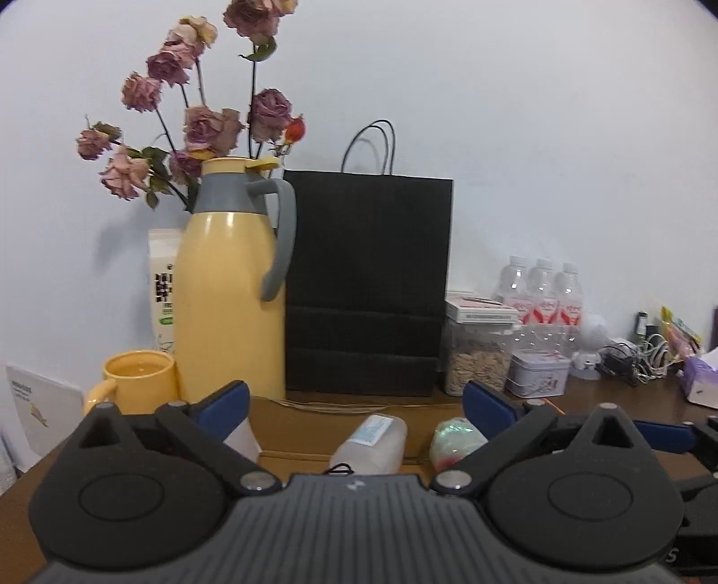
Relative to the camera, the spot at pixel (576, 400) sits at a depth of 46 centimeters.
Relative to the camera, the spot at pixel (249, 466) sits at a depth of 6 centimeters.
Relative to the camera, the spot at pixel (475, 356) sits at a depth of 48 centimeters.
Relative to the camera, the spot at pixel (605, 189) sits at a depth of 56 centimeters.
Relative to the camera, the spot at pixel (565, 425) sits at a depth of 8 centimeters.
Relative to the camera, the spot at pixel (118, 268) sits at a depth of 57 centimeters.
